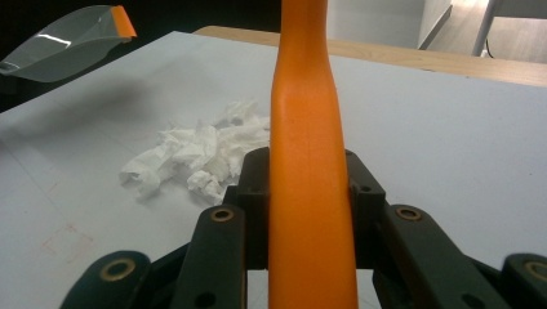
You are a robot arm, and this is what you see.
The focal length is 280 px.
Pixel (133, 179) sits 29.3 centimeters from the camera.
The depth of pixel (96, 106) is 43.1 centimeters.
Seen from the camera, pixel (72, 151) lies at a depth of 34.9 centimeters.
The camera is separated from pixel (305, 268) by 6.8 centimeters.
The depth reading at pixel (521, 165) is 23.0 centimeters.
